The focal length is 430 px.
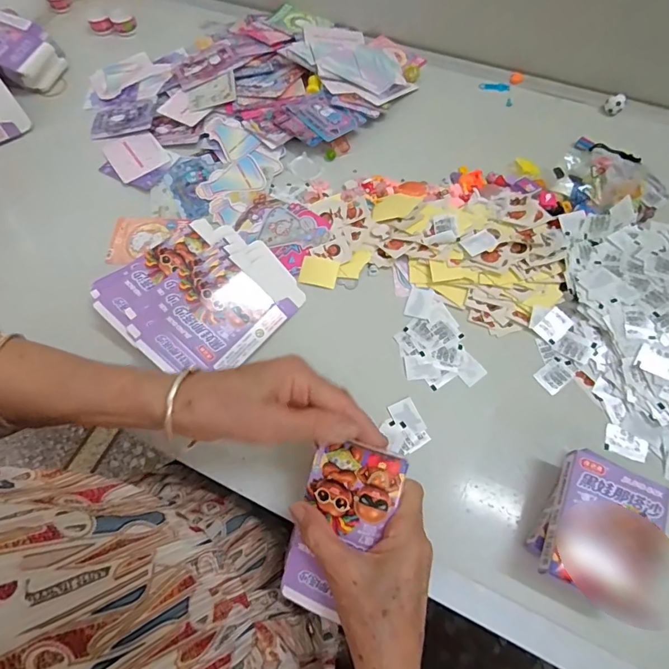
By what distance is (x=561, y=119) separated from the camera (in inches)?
21.49

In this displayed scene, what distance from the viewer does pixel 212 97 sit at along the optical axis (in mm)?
563

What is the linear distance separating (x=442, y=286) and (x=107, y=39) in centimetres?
65.9

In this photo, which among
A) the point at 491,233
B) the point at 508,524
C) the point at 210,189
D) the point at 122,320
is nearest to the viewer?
the point at 508,524

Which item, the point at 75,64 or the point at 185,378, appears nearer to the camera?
the point at 185,378

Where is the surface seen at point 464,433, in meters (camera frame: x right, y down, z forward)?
(0.115, 0.087, 0.379)

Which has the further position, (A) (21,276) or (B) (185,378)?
(A) (21,276)

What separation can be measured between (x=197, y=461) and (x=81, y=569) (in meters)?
0.17

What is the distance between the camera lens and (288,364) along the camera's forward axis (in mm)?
283

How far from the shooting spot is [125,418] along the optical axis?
0.29 m

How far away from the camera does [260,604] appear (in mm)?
344

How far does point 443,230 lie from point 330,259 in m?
0.12

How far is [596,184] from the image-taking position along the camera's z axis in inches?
18.39

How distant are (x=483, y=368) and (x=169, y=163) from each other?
1.439 feet

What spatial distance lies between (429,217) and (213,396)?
0.998 feet

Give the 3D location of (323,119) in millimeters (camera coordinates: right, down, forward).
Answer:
(-14, -266, 532)

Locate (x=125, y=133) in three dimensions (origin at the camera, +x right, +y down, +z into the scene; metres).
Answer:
(-0.274, -0.263, 0.562)

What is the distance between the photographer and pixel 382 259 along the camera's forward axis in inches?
17.92

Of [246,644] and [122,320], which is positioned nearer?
[246,644]

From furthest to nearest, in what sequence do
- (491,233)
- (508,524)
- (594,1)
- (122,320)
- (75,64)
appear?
1. (75,64)
2. (594,1)
3. (491,233)
4. (122,320)
5. (508,524)

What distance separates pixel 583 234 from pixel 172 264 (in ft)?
1.37

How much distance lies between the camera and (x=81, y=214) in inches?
24.38

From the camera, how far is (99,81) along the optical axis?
1.998ft
